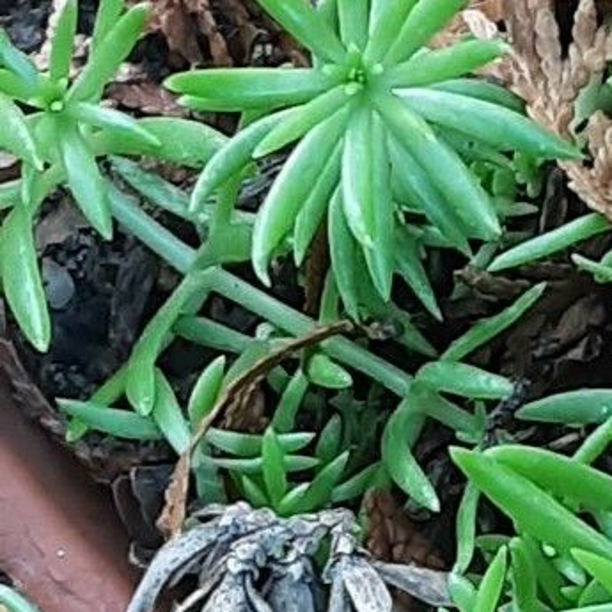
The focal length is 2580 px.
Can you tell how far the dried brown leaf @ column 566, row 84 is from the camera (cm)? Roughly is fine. 19 cm
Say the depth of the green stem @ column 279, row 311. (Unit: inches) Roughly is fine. 8 in
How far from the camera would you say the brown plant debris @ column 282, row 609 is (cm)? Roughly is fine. 19 cm
